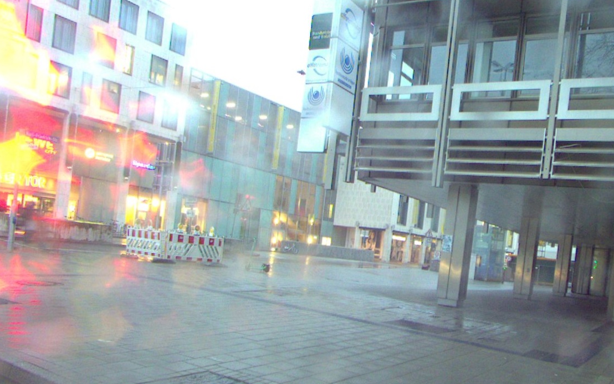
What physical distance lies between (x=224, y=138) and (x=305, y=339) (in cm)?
5894

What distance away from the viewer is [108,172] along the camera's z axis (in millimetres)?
54776

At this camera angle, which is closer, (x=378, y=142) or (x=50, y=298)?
(x=50, y=298)

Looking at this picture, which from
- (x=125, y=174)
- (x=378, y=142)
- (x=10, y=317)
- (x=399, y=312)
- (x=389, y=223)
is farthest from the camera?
(x=389, y=223)

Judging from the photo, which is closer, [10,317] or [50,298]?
[10,317]

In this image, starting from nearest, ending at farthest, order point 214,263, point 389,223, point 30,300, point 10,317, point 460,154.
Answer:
point 10,317 → point 30,300 → point 460,154 → point 214,263 → point 389,223

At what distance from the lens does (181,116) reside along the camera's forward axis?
5669 cm

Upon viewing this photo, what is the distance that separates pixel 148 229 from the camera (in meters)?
20.4

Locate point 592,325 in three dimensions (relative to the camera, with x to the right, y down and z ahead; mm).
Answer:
(6895, 3061, 12169)

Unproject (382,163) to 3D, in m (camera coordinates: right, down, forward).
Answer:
(2.08, -0.74, 14.84)

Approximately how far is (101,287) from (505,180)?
361 inches

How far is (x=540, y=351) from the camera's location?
8493 millimetres

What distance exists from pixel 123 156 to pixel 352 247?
96.4 ft

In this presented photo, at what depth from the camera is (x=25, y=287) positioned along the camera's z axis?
416 inches

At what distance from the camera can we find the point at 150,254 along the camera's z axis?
20349mm

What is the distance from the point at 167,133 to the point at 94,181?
772cm

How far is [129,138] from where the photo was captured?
52392 mm

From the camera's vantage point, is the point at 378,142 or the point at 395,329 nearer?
the point at 395,329

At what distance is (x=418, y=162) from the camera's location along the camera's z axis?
13.0 metres

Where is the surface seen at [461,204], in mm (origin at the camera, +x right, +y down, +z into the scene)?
(3993, 293, 13748)

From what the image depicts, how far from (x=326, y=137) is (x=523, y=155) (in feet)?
20.5

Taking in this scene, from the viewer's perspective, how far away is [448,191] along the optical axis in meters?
15.7

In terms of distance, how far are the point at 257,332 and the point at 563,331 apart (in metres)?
7.17
